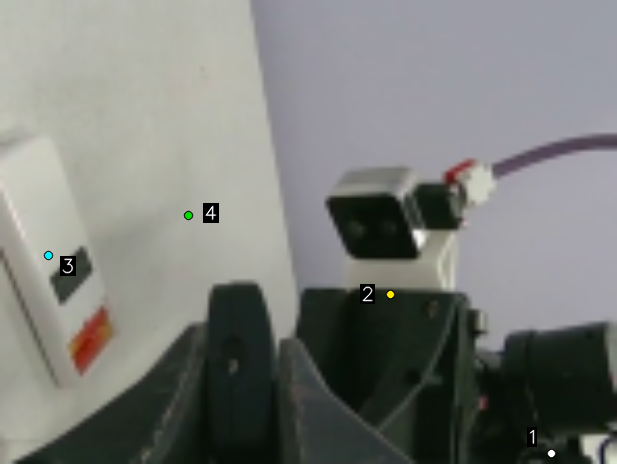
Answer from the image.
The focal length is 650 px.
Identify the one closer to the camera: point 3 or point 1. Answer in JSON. {"value": "point 3"}
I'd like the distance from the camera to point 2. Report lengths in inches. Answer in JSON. {"value_in": 11.8}
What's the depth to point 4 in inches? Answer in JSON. {"value_in": 21.2}
